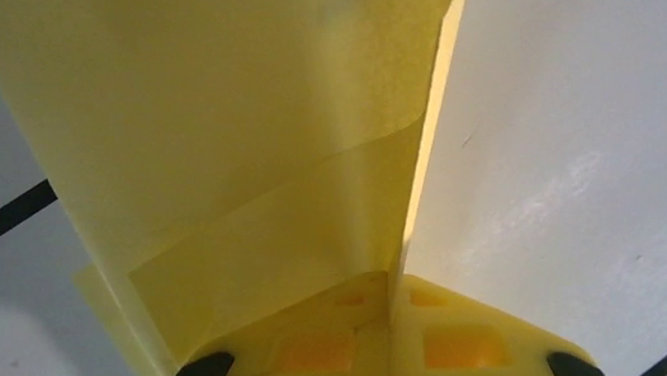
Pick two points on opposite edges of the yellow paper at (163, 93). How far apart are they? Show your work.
True span ≈ 7.3 cm
Endpoints: (4, 93), (429, 93)
Span in pixels = 429 - 4 = 425 px
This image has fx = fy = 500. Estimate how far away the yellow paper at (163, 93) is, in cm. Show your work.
Distance from the camera = focal length · true span / span in pixels = 500 · 7.3 / 425 = 8.6 cm
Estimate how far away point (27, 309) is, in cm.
8.8
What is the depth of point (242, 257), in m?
0.091
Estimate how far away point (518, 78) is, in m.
0.098
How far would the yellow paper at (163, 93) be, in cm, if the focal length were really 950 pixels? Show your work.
Distance from the camera = focal length · true span / span in pixels = 950 · 7.3 / 425 = 16.3 cm
